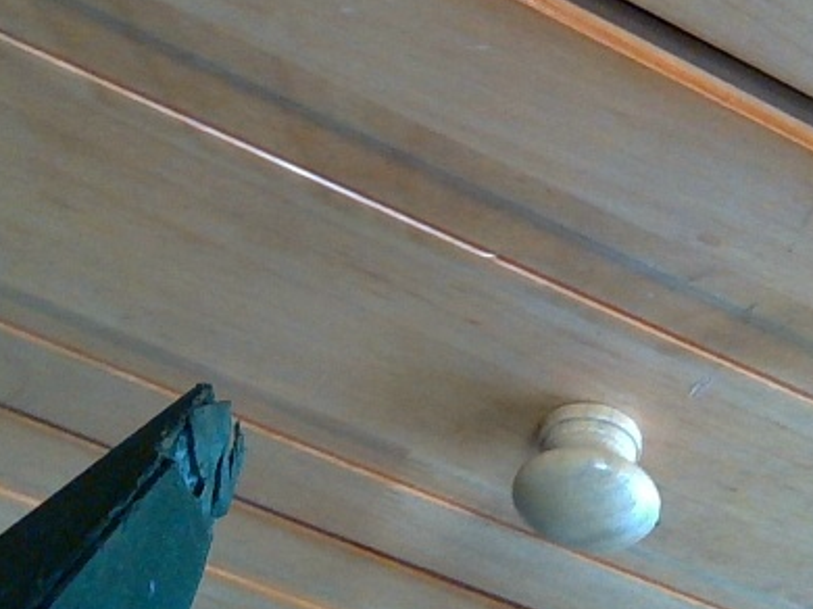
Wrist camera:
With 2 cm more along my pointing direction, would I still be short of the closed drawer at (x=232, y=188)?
yep
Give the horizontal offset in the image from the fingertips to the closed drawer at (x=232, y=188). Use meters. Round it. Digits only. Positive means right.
-0.05
